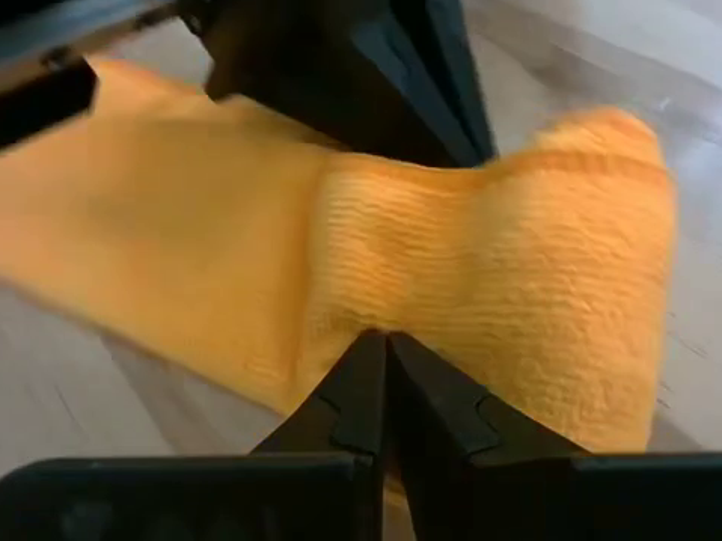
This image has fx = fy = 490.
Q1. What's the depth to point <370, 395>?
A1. roughly 74 millimetres

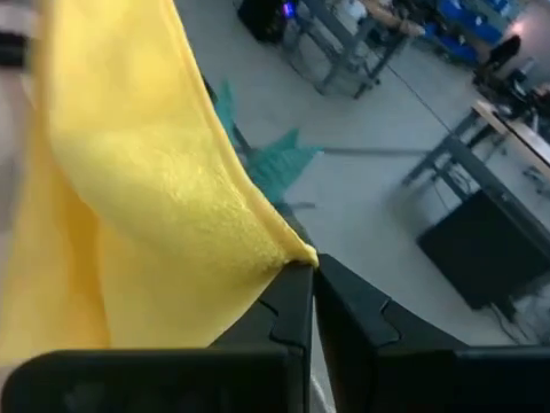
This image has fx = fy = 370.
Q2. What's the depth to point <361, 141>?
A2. roughly 3195 millimetres

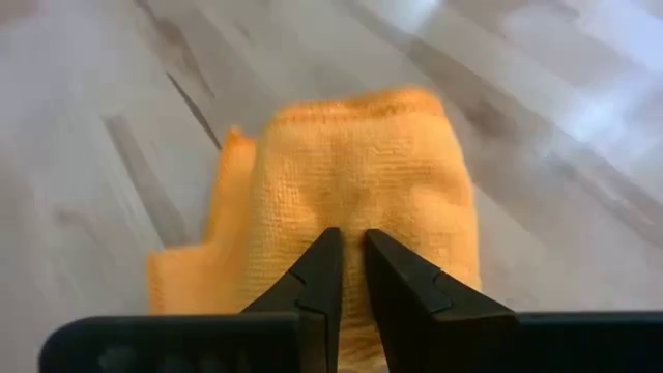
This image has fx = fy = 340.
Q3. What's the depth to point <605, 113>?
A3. roughly 173 millimetres

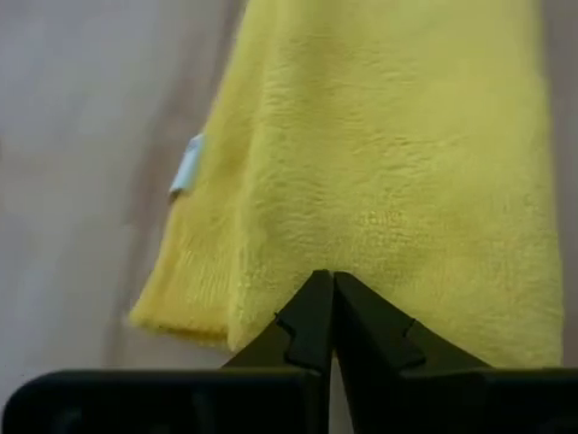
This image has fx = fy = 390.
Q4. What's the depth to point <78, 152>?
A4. roughly 129 millimetres

